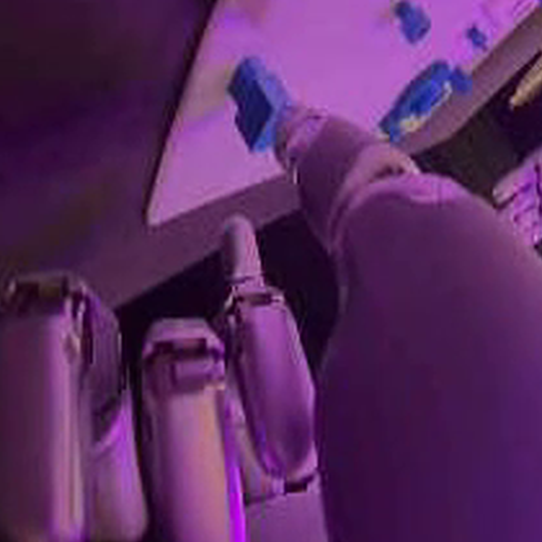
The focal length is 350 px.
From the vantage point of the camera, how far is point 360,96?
23.0cm

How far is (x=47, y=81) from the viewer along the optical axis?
9.0 centimetres

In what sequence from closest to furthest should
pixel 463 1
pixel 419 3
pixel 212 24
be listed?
pixel 212 24 < pixel 419 3 < pixel 463 1

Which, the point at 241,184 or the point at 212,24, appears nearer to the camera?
the point at 212,24

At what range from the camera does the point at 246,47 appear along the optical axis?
12.5cm

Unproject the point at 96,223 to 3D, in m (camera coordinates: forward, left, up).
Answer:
(0.163, 0.087, 0.019)

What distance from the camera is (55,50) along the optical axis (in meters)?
0.085

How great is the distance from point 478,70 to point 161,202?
1.389 feet

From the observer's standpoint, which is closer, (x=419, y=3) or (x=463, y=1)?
(x=419, y=3)

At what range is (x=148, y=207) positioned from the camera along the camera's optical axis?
0.591 ft

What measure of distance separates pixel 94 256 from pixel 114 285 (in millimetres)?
49

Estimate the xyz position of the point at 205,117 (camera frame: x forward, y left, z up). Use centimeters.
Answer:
(14.6, 3.0, 5.3)

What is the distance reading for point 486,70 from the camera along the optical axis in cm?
41.1

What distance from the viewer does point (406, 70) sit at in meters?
0.240

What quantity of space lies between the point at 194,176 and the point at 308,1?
0.101m

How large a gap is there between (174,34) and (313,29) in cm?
5.0

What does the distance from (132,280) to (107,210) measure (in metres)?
0.090

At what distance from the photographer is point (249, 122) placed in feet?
0.430

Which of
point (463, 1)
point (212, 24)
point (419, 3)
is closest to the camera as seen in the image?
point (212, 24)

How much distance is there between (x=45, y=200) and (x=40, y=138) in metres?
0.029

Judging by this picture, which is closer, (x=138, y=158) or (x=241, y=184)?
(x=138, y=158)

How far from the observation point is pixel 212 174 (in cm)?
19.5

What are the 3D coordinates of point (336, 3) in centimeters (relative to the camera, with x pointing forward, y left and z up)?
(11.2, -2.1, 7.8)
